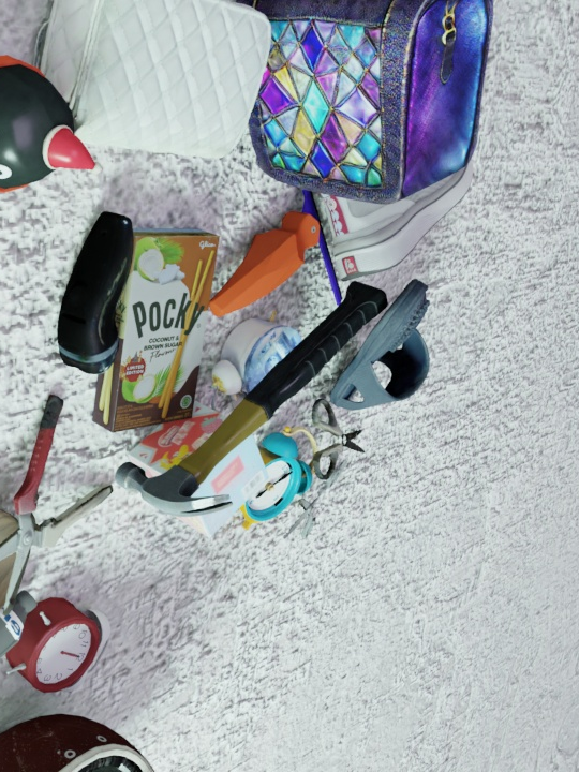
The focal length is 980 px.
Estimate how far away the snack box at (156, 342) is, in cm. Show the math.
Endpoints: (173, 230), (138, 428)
Real size: about 19.0 cm
Apparent size = sqrt((173 - 138)^2 + (428 - 230)^2) = 201 px
Depth = focal length * real size / apparent size = 980 * 19.0 / 201 = 92.6 cm
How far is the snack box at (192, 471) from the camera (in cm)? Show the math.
Endpoints: (243, 398), (168, 512)
Real size: about 13.9 cm
Apparent size = sqrt((243 - 168)^2 + (512 - 398)^2) = 136 px
Depth = focal length * real size / apparent size = 980 * 13.9 / 136 = 100.2 cm
